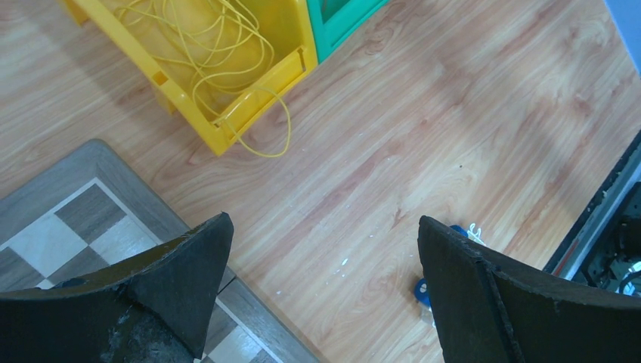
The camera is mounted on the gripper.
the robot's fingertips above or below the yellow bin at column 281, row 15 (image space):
below
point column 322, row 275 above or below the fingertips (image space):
below
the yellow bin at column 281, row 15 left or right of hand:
left
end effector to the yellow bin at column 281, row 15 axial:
17.9 cm
